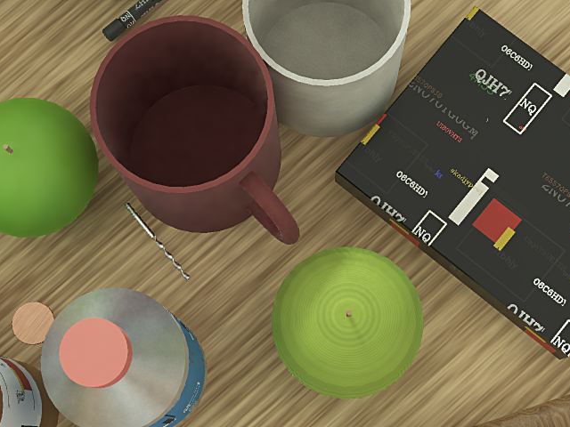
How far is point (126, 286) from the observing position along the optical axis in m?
0.65

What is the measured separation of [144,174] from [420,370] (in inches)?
7.65

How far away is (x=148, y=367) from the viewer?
1.692 ft

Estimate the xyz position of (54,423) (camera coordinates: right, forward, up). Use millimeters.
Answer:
(-129, 631, -118)

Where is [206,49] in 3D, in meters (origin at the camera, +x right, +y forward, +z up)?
(-0.042, 0.607, 0.088)

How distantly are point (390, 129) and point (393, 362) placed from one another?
137 millimetres

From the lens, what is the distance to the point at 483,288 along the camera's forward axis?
0.62 m

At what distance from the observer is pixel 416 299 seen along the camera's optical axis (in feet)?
1.94

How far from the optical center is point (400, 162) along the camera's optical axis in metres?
0.63

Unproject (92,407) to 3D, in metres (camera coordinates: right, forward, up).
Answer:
(-0.088, 0.517, -0.089)

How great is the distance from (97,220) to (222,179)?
13.6cm

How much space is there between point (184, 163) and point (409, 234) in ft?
0.45

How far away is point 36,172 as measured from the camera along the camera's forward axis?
0.59 m

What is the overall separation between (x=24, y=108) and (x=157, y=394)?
18.3cm

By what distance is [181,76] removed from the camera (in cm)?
65.1

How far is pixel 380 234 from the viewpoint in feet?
2.14

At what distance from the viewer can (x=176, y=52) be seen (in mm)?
613

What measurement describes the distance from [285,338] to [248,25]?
16.2cm

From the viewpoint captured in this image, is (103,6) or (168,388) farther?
(103,6)
